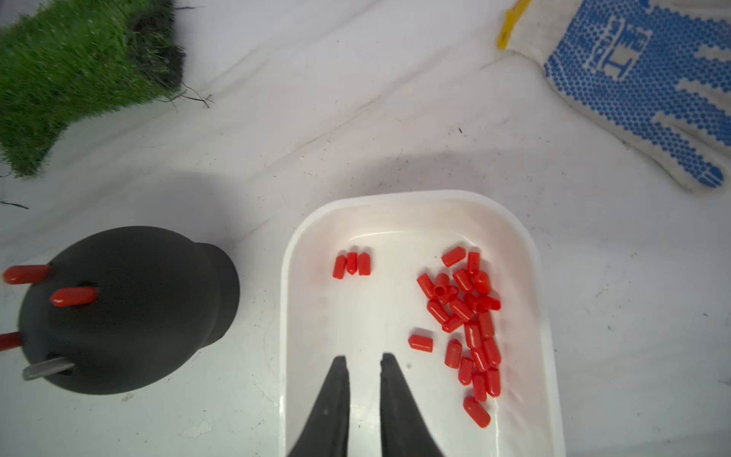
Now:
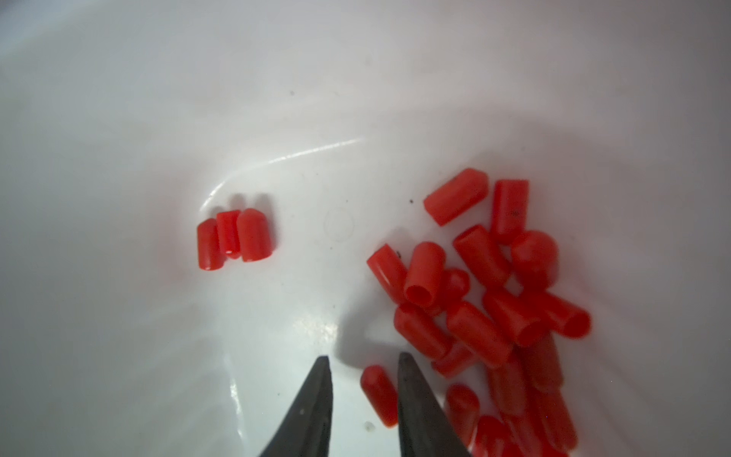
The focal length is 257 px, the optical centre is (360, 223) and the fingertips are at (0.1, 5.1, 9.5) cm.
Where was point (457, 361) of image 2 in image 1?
[452, 324]
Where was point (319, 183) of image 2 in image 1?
[394, 245]
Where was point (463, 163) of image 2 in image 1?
[455, 244]
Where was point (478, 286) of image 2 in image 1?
[461, 292]
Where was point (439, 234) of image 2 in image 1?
[447, 270]
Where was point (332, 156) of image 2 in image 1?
[399, 235]
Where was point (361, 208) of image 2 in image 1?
[414, 257]
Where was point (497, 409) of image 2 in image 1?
[469, 346]
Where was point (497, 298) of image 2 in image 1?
[469, 297]
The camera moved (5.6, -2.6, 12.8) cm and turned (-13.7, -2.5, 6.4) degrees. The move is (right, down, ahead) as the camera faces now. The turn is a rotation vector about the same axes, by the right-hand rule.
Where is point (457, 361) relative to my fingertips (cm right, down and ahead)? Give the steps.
In image 1: (452, 324)
Lens distortion: small
With the camera's turn undone = (452, 324) rotated by (13.7, 2.5, -6.4) degrees = (466, 248)
Parallax in y = 248 - 361 = -113 px
Pixels from centre = 248 - 223 = 25 px
Depth = (focal length * move down - pixels from centre * move ahead) / parallax = (257 * (-2.6) - 25 * 12.8) / (-113) = (-668.2 - 320) / (-113) = -988.2 / (-113) = 8.7 cm
Right of the camera ≈ 3.3 cm
Down from the camera ≈ 4.4 cm
Offset = (right, down, depth) - fingertips = (3.3, 4.4, 8.7) - (0.1, 5.1, 9.5) = (3.2, -0.7, -0.8) cm
Between the fingers? maybe
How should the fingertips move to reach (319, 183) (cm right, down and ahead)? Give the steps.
In image 1: (394, 245)
Lens distortion: small
With the camera's turn undone = (394, 245) rotated by (13.7, 2.5, -6.4) degrees = (405, 179)
Parallax in x = 405 - 319 = 86 px
Pixels from centre = 405 - 360 = 45 px
Depth = (focal length * move right - pixels from centre * move ahead) / parallax = (257 * 5.6 - 45 * 12.8) / 86 = (1439.2 - 576) / 86 = 863.2 / 86 = 10.0 cm
Right of the camera ≈ -1.6 cm
Down from the camera ≈ -1.4 cm
Offset = (right, down, depth) - fingertips = (-1.6, -1.4, 10.0) - (0.1, 5.1, 9.5) = (-1.7, -6.5, 0.5) cm
Between the fingers? no
